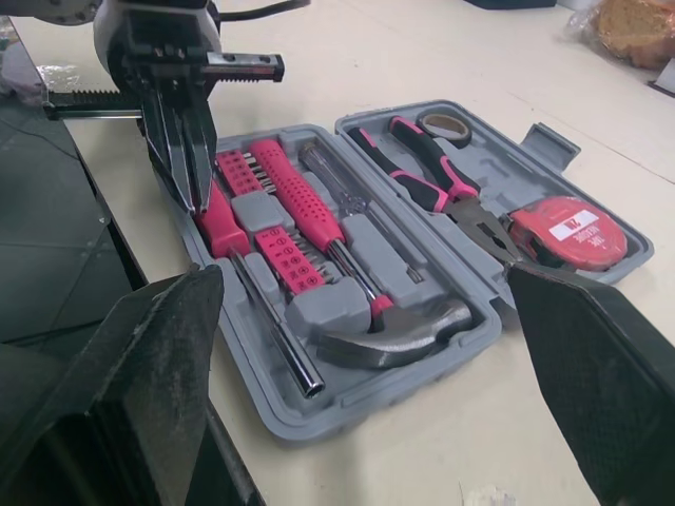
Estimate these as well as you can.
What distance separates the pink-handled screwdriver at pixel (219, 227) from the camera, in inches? Approx. 8.6 in.
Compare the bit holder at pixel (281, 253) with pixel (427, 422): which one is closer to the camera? Pixel (427, 422).
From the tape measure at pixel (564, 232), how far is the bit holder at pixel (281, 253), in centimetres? Approx. 16.3 cm.
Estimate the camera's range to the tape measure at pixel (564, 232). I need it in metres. Approx. 0.240 m.
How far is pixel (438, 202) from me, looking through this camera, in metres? Approx. 0.256 m.
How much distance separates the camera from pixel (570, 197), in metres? Approx. 0.265 m.
